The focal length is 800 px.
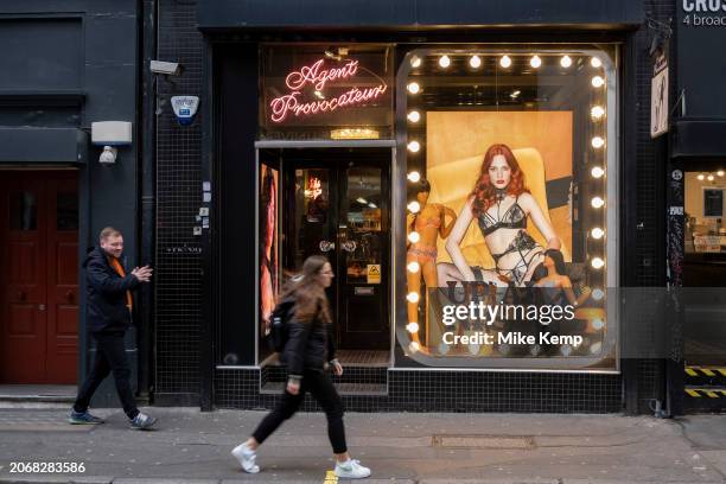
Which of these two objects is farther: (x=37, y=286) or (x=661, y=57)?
(x=37, y=286)

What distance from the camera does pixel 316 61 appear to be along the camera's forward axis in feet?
29.1

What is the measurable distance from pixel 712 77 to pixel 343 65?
3881mm

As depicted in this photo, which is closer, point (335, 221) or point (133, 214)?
point (133, 214)

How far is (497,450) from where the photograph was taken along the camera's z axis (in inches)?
284

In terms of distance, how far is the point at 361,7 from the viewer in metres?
8.17

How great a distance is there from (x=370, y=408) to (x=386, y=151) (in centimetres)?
332

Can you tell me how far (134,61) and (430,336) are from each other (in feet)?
14.4

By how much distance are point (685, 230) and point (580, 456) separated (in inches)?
118

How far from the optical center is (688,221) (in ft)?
28.3

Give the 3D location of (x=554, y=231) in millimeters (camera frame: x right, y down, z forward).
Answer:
(2089, -110, 8742)

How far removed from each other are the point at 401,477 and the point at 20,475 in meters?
3.06

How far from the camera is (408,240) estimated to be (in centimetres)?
881

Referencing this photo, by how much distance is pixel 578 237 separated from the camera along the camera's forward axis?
8711mm

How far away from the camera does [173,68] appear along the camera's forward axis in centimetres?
845

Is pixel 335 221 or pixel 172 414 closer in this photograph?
pixel 172 414

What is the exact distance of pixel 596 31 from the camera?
8.34 m

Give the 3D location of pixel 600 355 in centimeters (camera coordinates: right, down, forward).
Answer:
(254, 121, 857)

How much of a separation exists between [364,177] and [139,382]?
12.3 ft

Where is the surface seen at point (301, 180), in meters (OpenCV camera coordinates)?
(-0.78, -0.78, 10.23)

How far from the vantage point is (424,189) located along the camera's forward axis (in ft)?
29.0
